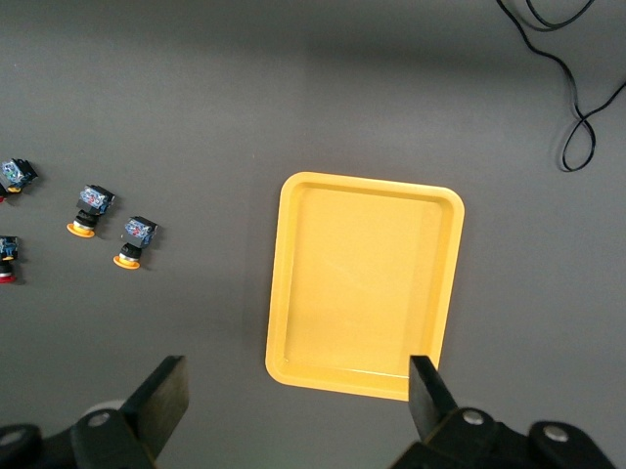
Checking: how far is point <250, 83> from my camera right now? Measure in inches. Digits only.
22.2

Checking: how far is point <279, 97> from my camera right now? Measure in inches. Digits only.
22.2

Checking: how far is point <332, 295> from my camera right now? Measure in inches. Digits only.
23.6

Checking: how far is point <280, 55> from my camera right now? Measure in inches. Digits only.
21.9

Checking: how far is point <413, 89> from my camera right now? Measure in inches. Digits only.
21.6

Checking: how far is point <112, 270> from my camera right now? Measure in inches. Digits only.
24.7

What depth does the camera see point <593, 69> at? Measure in inches. Digits only.
20.7

How far apart are point <280, 55> and point <413, 89> in real space, point to point? Measure in inches. Digits only.
7.9

